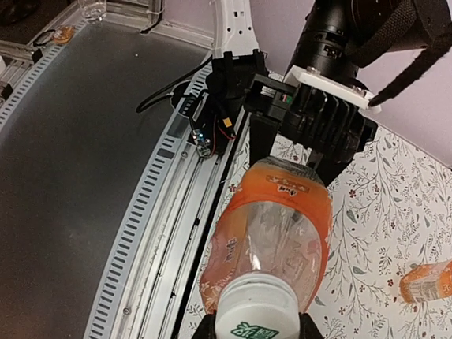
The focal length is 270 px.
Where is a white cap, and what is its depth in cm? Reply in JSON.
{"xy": [256, 317], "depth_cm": 7.9}
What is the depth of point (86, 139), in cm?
40.9
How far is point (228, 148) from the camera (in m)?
0.48
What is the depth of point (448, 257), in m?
0.56
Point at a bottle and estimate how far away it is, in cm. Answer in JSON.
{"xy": [262, 277], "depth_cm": 9.1}
